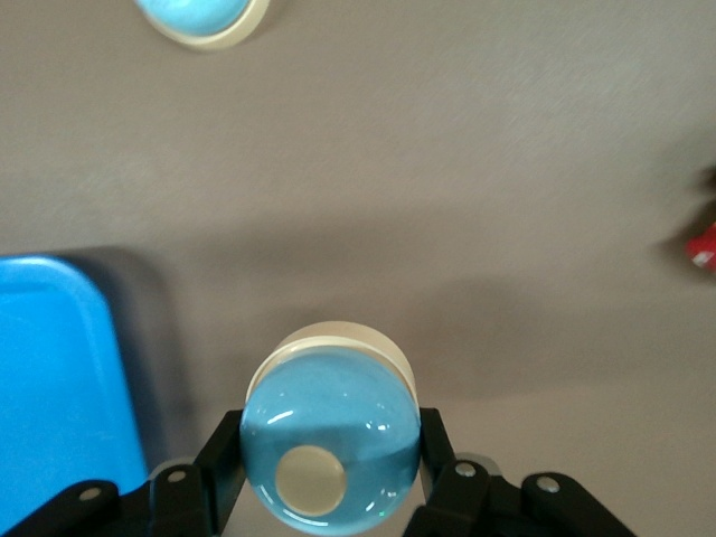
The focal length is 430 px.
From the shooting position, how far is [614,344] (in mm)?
220

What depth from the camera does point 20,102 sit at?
23.1 cm

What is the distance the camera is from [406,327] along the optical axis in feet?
0.756

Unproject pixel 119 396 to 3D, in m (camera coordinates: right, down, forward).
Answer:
(-0.129, 0.067, 0.229)

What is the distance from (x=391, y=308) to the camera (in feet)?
0.753

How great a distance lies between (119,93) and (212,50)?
0.056 m

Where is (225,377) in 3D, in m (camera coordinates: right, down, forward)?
(-0.079, 0.063, 0.252)

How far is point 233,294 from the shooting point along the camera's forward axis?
0.240 meters

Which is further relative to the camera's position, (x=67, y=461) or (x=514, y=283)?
(x=67, y=461)

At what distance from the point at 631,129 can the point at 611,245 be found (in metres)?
0.054

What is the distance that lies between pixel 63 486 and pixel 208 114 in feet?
0.842

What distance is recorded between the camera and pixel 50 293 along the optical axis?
245mm

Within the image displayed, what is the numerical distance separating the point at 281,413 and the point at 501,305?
138mm

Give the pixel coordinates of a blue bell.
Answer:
(330, 442)

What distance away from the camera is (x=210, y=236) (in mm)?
234

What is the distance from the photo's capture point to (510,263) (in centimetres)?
21.6

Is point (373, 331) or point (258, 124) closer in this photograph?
point (373, 331)

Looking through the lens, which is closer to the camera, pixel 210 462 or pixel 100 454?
pixel 210 462
